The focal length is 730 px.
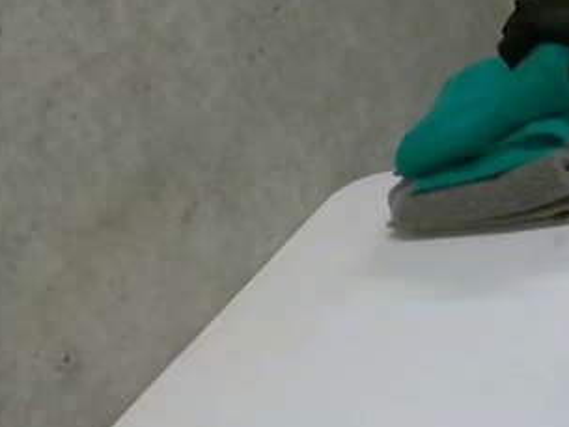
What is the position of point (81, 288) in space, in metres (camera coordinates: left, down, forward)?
(0.195, 0.071, 0.712)

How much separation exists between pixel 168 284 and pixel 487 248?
34.1 centimetres

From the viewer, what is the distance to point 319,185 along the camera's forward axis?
3.168 feet

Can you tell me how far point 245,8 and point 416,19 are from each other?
386 mm

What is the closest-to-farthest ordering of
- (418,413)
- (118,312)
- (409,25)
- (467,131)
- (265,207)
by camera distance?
(418,413), (467,131), (118,312), (265,207), (409,25)

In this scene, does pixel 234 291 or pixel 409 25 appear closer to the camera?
pixel 234 291

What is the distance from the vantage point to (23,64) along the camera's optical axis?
702 mm

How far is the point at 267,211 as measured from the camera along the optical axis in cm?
89.3

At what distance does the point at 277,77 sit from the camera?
0.942 meters

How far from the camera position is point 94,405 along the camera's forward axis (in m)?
0.704

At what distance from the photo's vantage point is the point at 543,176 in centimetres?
56.1

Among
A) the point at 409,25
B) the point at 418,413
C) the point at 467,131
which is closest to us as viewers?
the point at 418,413

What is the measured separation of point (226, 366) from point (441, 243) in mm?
225

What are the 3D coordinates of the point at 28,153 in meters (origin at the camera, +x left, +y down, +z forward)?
(0.242, -0.057, 0.693)

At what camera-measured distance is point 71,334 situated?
27.48 inches

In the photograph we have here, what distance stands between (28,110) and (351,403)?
0.412m

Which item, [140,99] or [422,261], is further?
[140,99]

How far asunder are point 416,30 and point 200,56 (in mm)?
472

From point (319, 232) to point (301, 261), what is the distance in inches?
2.58

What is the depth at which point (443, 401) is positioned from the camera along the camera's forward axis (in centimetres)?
46.7

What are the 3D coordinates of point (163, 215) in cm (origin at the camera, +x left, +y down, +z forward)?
(12.9, 0.1, 78.8)

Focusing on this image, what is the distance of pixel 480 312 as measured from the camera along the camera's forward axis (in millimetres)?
532

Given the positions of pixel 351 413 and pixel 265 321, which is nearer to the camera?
pixel 351 413
